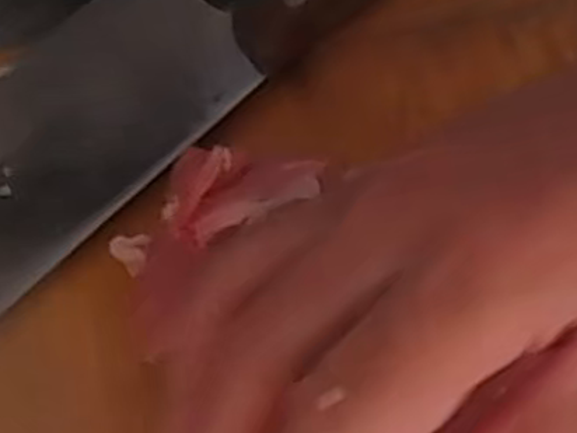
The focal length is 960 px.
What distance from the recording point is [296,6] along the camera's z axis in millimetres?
403

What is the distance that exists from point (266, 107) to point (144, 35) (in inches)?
2.59

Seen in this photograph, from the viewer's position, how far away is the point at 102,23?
417mm

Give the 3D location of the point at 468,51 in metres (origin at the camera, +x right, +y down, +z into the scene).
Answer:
(0.079, -0.073, 0.427)

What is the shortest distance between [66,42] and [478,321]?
27.8cm

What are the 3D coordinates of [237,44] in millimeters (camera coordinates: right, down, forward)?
(-22, -73, 403)

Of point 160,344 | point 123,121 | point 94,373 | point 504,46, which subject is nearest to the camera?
point 160,344

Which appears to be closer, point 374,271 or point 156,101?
point 374,271

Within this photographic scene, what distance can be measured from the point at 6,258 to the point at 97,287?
0.126 feet

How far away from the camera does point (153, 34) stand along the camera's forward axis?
0.411m

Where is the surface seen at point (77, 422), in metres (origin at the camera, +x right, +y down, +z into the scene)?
(-0.072, 0.071, 0.327)

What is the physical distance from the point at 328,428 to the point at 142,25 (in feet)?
0.876

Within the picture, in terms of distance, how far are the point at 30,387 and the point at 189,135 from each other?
11.8cm

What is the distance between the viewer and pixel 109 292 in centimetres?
34.9

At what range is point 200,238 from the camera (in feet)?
1.031

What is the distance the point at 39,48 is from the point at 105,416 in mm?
169

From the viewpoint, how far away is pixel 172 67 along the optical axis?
0.398 metres

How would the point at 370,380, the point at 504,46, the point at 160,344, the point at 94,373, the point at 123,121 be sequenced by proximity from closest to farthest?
the point at 370,380, the point at 160,344, the point at 94,373, the point at 123,121, the point at 504,46

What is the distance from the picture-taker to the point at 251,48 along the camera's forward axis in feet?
1.315

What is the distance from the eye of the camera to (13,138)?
37.9 cm

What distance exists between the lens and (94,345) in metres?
0.340

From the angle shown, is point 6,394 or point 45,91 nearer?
point 6,394
